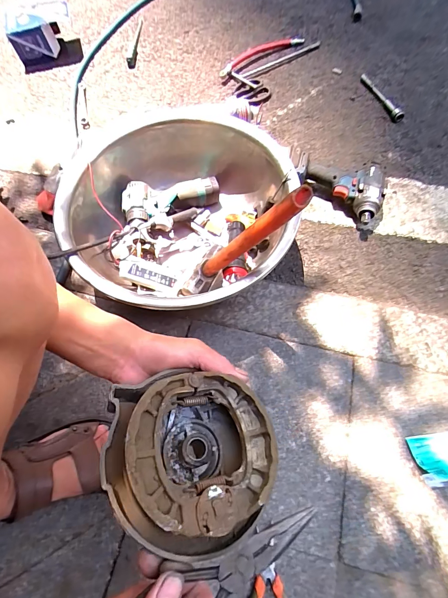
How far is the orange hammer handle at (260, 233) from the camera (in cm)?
45.9
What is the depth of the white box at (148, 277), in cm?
57.9
